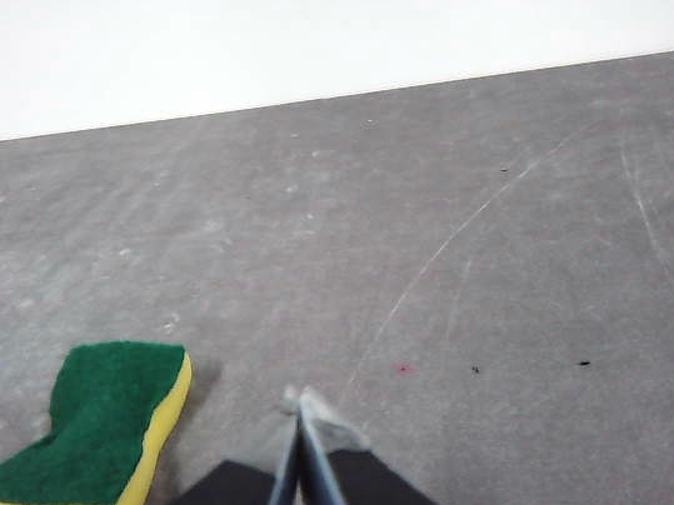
What distance is the sponge at (119, 394) from the robot's fingertips, in metres?
Roughly 0.166 meters.
